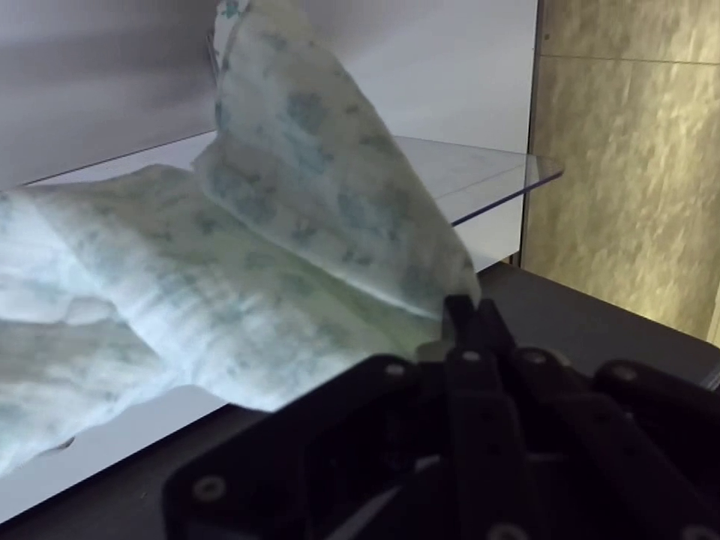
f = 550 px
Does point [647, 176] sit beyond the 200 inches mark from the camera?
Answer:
no
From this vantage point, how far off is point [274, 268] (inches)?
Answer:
Along the camera's viewing axis, point [274, 268] is 7.5 inches out.
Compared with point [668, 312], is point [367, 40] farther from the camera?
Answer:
no
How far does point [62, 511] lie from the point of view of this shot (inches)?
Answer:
Looking through the camera, point [62, 511] is about 24.7 inches away.
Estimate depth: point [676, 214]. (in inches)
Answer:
Point [676, 214] sits 144.8 inches from the camera.
